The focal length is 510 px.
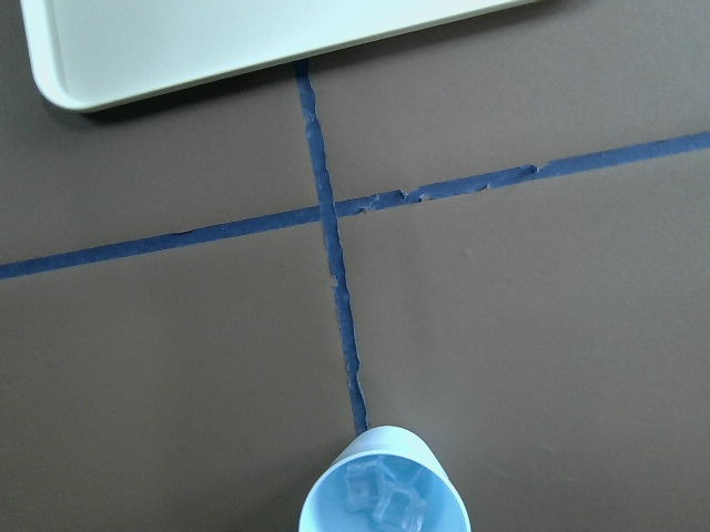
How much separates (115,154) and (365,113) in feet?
0.548

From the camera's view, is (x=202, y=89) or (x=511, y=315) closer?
(x=511, y=315)

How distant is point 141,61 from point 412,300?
0.776 feet

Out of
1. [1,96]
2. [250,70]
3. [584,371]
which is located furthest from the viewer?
[1,96]

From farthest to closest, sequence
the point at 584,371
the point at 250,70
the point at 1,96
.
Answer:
the point at 1,96, the point at 250,70, the point at 584,371

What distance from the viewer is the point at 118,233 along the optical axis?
0.337 m

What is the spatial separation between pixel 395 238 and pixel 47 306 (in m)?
0.235

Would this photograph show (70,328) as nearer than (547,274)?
No

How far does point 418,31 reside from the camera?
0.322m

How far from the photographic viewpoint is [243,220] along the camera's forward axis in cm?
32.9

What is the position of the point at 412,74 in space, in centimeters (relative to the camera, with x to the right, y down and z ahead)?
(3.5, -11.9, 32.2)

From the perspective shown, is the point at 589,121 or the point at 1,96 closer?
the point at 589,121

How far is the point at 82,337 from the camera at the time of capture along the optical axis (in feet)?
1.103

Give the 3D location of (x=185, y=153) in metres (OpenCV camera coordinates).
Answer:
(-0.111, -0.072, 0.334)

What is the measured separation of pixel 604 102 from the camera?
309 millimetres

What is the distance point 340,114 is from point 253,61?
6.3cm

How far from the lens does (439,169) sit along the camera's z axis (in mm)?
317

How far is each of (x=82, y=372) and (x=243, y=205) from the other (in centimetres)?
15.3

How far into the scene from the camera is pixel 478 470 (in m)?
0.307

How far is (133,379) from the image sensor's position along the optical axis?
0.332 meters

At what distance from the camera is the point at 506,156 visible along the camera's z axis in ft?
1.028

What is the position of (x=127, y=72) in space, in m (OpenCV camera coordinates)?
(-0.151, -0.127, 0.338)

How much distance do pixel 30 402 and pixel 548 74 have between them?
39.3 centimetres
